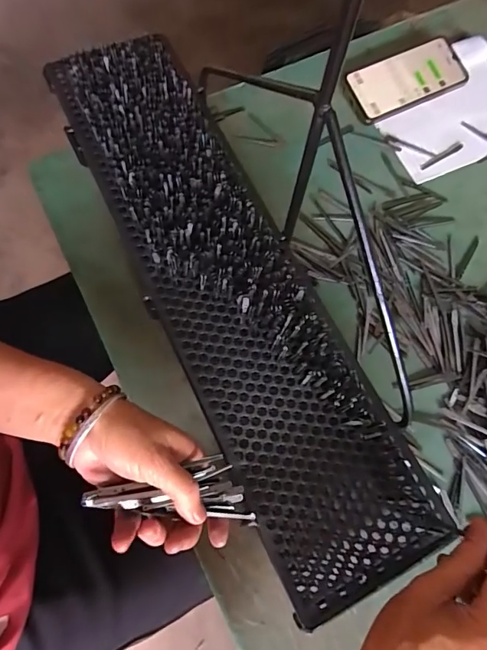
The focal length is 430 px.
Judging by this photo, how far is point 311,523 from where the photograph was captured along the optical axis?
1.115ft

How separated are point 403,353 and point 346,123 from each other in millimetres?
311

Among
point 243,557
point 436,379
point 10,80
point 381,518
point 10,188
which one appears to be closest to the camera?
point 381,518

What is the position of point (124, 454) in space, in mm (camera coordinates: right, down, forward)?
(-81, 88, 290)

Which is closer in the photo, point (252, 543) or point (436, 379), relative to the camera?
point (252, 543)

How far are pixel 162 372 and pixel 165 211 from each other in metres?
0.160

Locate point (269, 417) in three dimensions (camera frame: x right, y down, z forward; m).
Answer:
(0.022, 0.080, 0.371)

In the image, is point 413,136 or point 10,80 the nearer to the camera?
point 413,136

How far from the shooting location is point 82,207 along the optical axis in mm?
491

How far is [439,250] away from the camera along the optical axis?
501 mm

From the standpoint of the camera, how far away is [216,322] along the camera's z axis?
393 mm

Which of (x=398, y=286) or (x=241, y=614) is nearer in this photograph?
(x=241, y=614)

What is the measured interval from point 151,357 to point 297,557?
231 millimetres

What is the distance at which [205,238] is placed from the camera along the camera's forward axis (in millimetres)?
399

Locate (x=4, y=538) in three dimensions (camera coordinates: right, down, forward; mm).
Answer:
(-200, 179, 358)

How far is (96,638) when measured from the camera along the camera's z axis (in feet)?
1.343

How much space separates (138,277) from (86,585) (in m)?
0.299

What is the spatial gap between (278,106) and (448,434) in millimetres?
443

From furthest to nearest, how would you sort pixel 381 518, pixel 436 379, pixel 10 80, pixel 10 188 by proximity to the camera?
pixel 10 80 → pixel 10 188 → pixel 436 379 → pixel 381 518

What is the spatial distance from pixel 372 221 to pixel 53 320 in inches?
16.47

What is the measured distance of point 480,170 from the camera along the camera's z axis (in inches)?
21.40

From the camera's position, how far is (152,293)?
396 millimetres

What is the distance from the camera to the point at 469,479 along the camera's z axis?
419 mm
